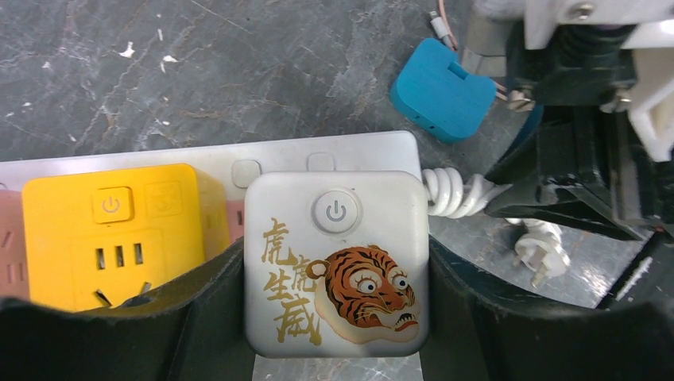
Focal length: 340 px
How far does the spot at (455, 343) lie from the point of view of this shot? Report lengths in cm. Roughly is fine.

Its depth is about 3 cm.

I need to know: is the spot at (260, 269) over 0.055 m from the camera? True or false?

True

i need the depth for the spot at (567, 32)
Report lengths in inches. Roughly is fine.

3 in.

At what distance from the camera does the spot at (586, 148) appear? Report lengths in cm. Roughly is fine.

11 cm or so.

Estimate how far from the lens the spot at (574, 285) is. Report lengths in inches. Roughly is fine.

It's about 10 in away.

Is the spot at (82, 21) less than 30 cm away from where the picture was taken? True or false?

True

